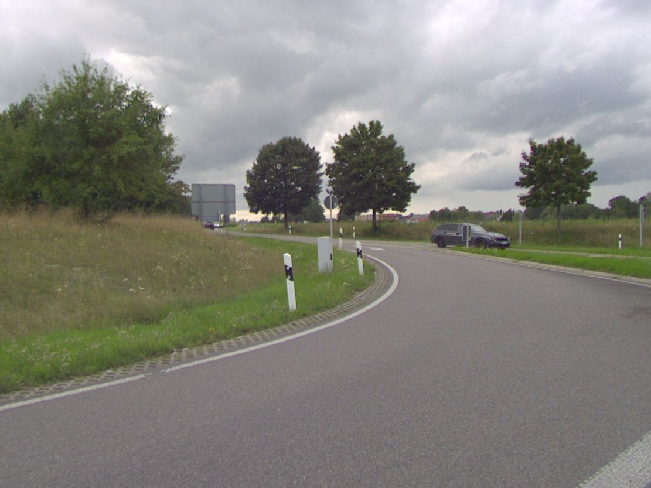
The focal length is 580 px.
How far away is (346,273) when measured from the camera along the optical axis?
15946 mm

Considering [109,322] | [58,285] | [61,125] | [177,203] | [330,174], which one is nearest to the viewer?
[109,322]

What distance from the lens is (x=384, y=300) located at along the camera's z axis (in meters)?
12.0

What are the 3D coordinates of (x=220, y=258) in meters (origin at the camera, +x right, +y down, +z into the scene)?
(-3.42, 0.47, 18.60)

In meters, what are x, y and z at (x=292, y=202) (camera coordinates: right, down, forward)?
(-4.02, -4.71, 69.32)

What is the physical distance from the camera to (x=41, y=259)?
13160 millimetres

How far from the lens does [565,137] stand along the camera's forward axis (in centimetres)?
5194

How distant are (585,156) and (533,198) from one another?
5028mm

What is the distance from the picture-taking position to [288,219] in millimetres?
73638

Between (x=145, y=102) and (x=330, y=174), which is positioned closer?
(x=145, y=102)

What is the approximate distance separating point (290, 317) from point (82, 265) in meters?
6.90

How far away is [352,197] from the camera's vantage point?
5675 cm

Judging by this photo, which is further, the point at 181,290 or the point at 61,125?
the point at 61,125

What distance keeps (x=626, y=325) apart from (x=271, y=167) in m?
62.0

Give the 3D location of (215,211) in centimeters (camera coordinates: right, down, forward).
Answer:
(-817, -231, 4253)

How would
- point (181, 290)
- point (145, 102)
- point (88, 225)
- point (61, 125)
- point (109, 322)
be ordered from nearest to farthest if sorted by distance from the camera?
point (109, 322)
point (181, 290)
point (88, 225)
point (61, 125)
point (145, 102)

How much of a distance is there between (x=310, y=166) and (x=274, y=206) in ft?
21.2

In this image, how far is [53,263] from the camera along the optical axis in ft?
43.5

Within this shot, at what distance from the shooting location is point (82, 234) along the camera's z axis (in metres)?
16.8

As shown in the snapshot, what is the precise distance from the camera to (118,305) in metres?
11.0

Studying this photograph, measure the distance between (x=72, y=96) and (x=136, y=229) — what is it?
20.0ft

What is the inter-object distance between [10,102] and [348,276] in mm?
43586

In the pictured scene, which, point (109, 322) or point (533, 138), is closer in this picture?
point (109, 322)
